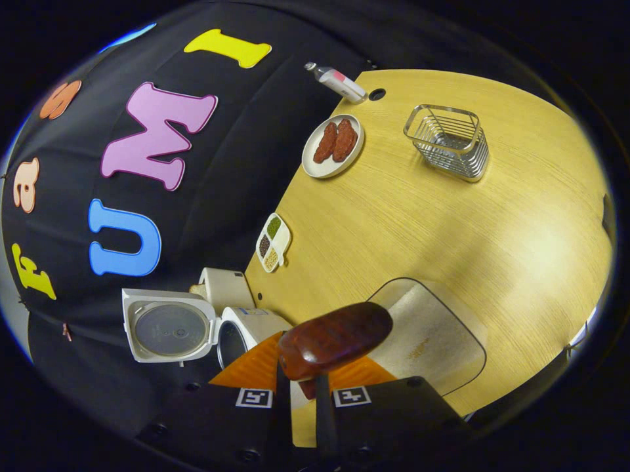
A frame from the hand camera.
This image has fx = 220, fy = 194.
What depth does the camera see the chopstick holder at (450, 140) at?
25.1 cm
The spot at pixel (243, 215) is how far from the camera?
70.6 cm
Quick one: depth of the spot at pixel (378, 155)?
39.3 cm
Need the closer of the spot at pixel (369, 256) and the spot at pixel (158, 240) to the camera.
the spot at pixel (369, 256)
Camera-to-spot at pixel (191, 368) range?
79.9 cm
